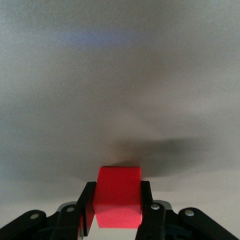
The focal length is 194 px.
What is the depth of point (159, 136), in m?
0.144
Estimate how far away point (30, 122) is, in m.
0.145
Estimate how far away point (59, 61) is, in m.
0.115
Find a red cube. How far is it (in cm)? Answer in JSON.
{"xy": [117, 197], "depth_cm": 13.8}
